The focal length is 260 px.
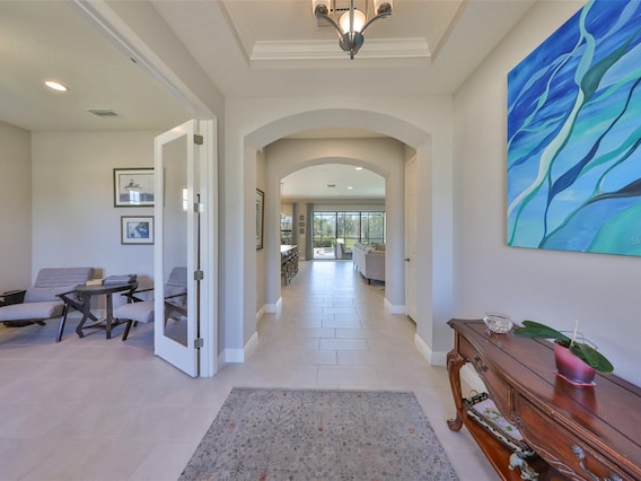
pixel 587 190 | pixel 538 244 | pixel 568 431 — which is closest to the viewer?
pixel 568 431

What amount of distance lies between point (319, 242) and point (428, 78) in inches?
415

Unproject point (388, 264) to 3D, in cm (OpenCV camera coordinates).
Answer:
(116, 42, 454)

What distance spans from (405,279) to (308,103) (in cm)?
305

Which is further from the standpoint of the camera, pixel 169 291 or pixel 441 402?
pixel 169 291

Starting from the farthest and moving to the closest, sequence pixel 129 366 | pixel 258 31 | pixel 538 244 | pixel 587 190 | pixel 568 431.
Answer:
pixel 129 366 > pixel 258 31 > pixel 538 244 > pixel 587 190 > pixel 568 431

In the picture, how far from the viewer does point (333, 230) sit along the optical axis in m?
12.7

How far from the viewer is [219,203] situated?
8.15 ft

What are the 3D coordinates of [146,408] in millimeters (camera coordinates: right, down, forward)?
(-1325, 1268, 1904)

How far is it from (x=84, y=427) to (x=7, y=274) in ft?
11.1

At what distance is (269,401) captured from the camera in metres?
2.02

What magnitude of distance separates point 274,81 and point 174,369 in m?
2.88

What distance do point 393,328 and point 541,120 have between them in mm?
2852

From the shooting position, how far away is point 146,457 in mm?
1496

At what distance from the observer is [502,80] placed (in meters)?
1.91

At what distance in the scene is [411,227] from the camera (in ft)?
12.8

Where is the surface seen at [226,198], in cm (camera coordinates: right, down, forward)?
(-96, -42, 257)

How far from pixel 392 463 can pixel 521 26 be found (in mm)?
2822

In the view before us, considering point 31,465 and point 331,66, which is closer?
point 31,465

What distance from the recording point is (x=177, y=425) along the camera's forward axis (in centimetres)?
175

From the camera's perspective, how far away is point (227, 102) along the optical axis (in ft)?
8.49

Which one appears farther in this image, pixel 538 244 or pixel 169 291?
pixel 169 291

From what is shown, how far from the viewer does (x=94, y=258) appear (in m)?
3.86
